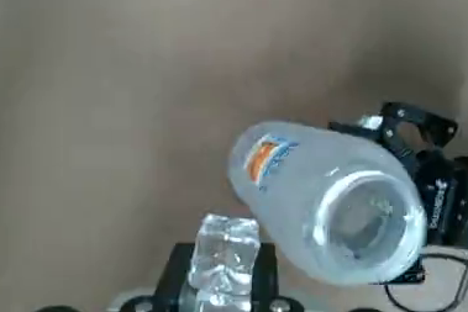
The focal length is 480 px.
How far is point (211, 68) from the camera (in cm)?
46.8
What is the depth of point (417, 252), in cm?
25.5
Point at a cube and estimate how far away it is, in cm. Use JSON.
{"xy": [220, 286], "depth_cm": 13.8}
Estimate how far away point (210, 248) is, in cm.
14.6
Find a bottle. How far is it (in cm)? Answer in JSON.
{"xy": [330, 204], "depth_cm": 25.1}
